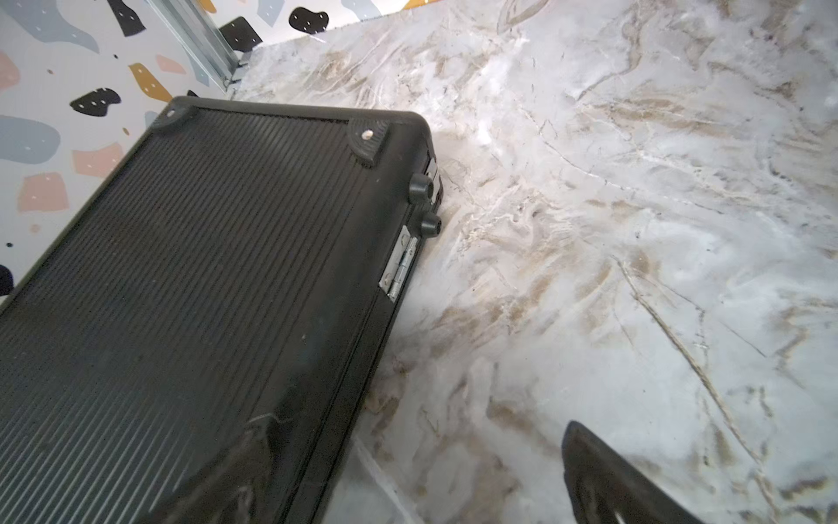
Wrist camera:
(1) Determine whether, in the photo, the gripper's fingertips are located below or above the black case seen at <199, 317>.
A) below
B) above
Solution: A) below
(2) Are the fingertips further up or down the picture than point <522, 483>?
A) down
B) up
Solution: B) up
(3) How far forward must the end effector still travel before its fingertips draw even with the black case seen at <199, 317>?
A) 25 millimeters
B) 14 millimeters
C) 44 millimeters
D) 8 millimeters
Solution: C) 44 millimeters
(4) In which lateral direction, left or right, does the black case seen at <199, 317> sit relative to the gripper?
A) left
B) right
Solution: A) left
